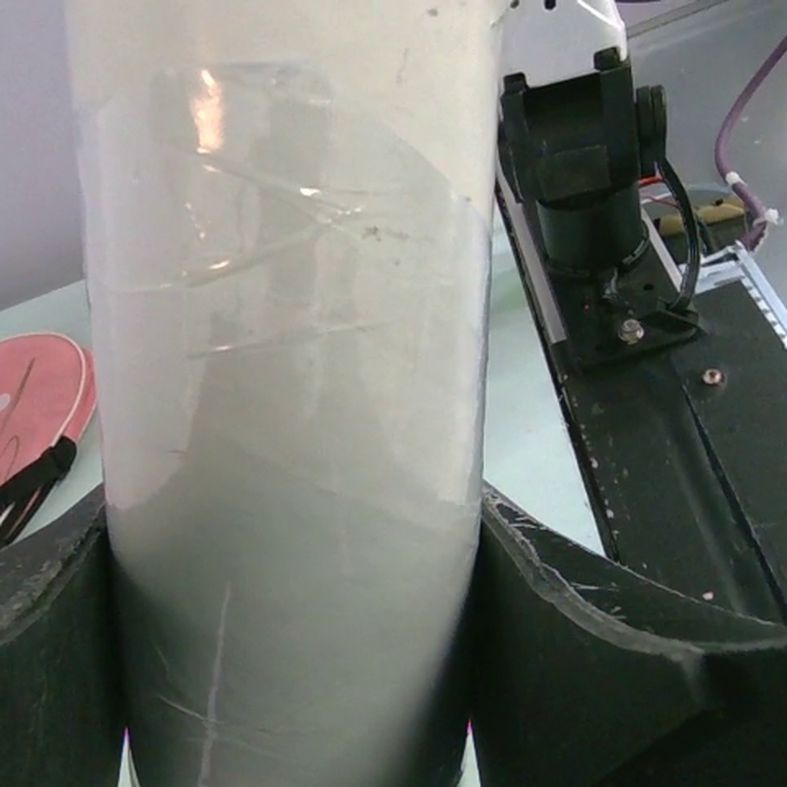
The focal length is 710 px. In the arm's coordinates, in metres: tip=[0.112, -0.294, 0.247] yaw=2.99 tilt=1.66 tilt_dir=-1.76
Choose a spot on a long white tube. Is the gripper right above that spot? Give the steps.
Long white tube: pixel (286, 118)
Going straight down, the gripper lands at: (526, 784)
Gap right in the image ≈ 0.034 m (measured parallel to the ground, though from here the point appears left of the landing spot)
Gap up in the image ≈ -0.022 m (measured parallel to the ground, though from here the point appears above the landing spot)
Image right, in the arm's axes = (cos(yaw), sin(yaw)) = (cos(2.99), sin(2.99)) = (-0.989, 0.151)
Image up, in the arm's axes = (-sin(yaw), cos(yaw)) = (-0.151, -0.989)
Move = gap right × image right + gap up × image up = 0.034 × (-0.989, 0.151) + (-0.022) × (-0.151, -0.989) = (-0.030, 0.027) m
Target = tip + move = (0.112, -0.294) + (-0.030, 0.027) = (0.082, -0.267) m
Length of the move = √((-0.030)² + 0.027²) = 0.040 m
Lined up (within 0.02 m)? 0.040 ≥ 0.02, so no
